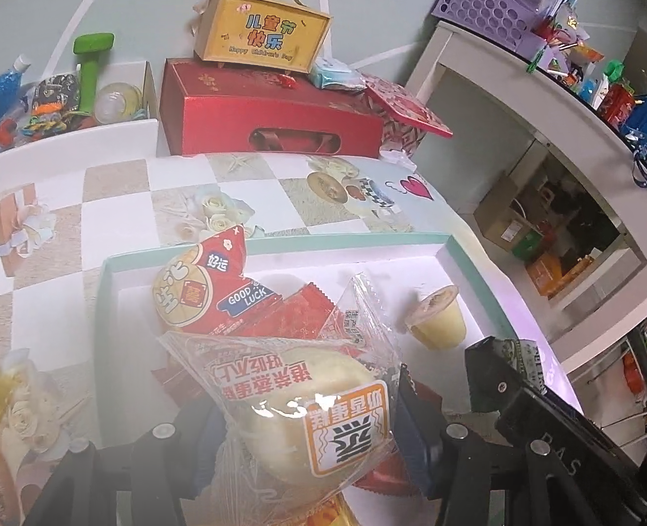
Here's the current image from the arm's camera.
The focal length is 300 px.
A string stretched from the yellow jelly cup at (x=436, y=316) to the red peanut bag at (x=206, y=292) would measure 150 mm.
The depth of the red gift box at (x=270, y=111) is 362 mm.
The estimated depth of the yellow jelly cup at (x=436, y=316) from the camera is 196 mm.
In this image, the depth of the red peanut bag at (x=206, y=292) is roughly 128 mm.
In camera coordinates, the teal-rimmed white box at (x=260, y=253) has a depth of 199 mm.
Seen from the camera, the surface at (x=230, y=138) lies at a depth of 349 mm.
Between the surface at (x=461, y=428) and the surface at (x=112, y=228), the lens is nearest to the surface at (x=461, y=428).
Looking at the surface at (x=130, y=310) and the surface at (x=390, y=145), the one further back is the surface at (x=390, y=145).
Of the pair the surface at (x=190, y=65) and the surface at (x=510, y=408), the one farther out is the surface at (x=190, y=65).
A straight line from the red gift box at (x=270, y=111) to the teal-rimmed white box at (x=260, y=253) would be 257 mm long.
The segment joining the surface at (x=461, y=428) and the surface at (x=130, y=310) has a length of 182 mm.
